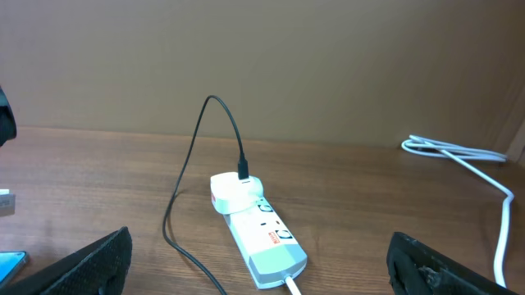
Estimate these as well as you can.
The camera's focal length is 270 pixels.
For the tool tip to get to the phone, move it 277 mm left, 166 mm down and 143 mm forward.
